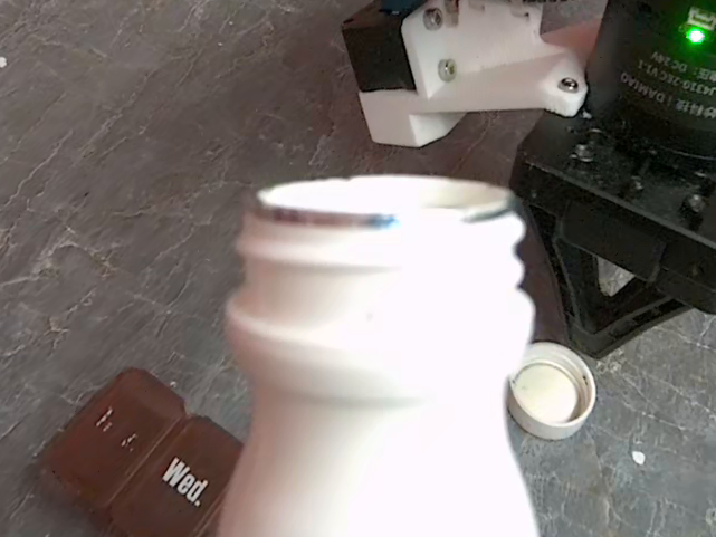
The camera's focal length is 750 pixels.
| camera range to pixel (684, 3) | 0.179 m |
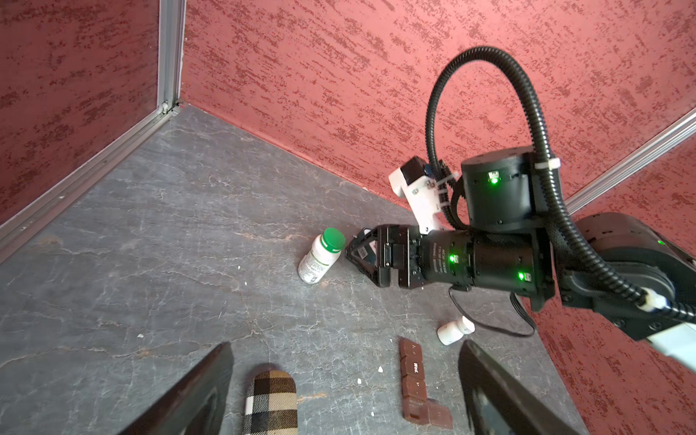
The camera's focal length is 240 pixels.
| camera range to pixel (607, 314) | 0.176 m |
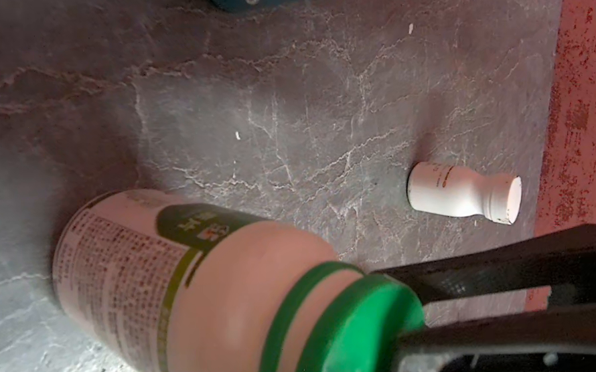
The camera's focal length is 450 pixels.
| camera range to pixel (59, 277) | 0.144 m |
